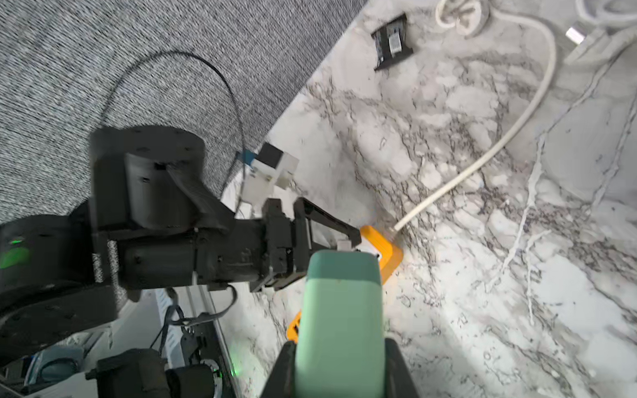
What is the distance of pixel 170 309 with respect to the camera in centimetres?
49.4

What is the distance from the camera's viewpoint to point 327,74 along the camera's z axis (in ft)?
1.57

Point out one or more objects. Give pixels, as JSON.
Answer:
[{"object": "mint-green charger block", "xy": [337, 330]}]

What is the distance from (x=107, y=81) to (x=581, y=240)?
1.991ft

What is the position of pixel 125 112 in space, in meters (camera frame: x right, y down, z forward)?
(-0.305, -0.128, 0.468)

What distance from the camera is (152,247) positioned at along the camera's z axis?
21.6 centimetres

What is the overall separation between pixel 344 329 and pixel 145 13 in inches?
19.42

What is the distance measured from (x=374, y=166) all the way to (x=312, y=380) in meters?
0.32

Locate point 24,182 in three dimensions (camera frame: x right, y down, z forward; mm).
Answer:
(-452, -24, 462)

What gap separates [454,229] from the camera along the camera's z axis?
0.932 ft

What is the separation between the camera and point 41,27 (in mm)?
371

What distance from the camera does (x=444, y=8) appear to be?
1.161 ft

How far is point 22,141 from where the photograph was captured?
43.1 centimetres

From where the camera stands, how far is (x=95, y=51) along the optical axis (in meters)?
0.41

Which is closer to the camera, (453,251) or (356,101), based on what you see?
(453,251)

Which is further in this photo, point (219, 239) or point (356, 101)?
point (356, 101)

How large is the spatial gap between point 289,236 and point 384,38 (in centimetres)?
31.1

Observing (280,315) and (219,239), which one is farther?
(280,315)
